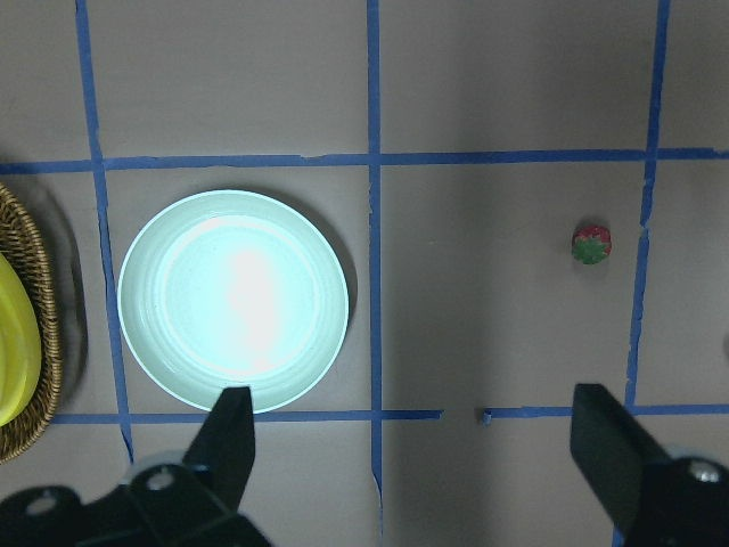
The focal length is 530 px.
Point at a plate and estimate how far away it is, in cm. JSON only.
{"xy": [234, 287], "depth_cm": 47.2}
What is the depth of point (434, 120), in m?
0.451
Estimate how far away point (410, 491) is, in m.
0.520
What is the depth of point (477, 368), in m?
0.495
